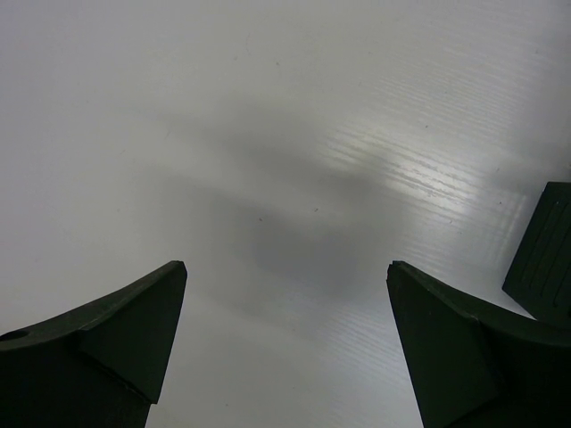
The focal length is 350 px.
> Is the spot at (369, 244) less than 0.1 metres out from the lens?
No
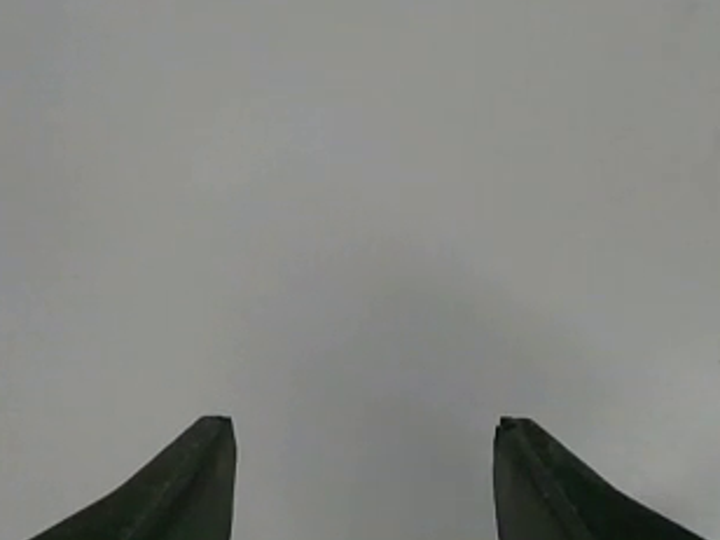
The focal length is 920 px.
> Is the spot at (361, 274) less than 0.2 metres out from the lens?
No
